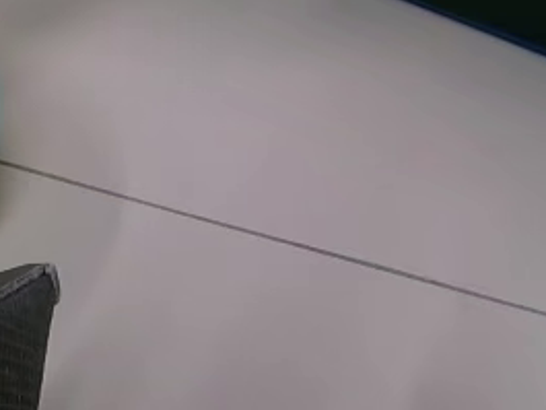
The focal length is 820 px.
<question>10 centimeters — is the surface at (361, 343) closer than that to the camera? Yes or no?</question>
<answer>no</answer>
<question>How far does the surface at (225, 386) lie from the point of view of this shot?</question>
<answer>The distance from the camera to the surface at (225, 386) is 16.9 centimeters.</answer>
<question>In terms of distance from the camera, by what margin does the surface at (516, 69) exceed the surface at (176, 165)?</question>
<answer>The front-to-back separation from the surface at (176, 165) back to the surface at (516, 69) is 11.1 centimeters.</answer>
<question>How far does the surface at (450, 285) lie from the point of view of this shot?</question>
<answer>The distance between the camera and the surface at (450, 285) comes out to 21.5 centimeters.</answer>
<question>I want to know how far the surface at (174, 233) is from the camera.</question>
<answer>Relative to the camera, the surface at (174, 233) sits at a depth of 21.1 centimeters.</answer>
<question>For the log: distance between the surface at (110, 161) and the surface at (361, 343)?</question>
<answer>The distance of the surface at (110, 161) from the surface at (361, 343) is about 9.2 centimeters.</answer>
